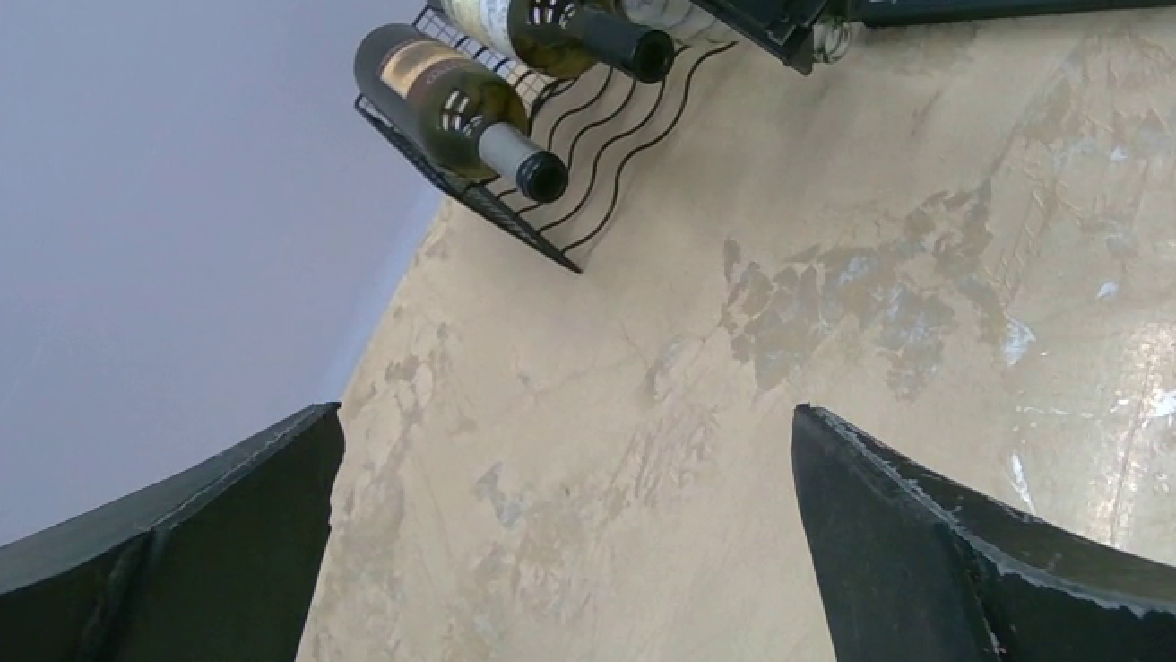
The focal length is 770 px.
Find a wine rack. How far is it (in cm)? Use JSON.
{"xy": [603, 117], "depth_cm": 67.3}
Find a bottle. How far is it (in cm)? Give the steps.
Location: (454, 108)
Edge pixels: (431, 158), (495, 73)
Apparent size = sqrt((495 - 431)^2 + (158 - 73)^2) = 106 px
Actual size: about 6.9 cm
Depth = focal length * actual size / apparent size = 770 * 6.9 / 106 = 50.1 cm
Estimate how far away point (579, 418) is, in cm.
54.6
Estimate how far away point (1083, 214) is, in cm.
39.3
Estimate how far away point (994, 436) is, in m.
0.375
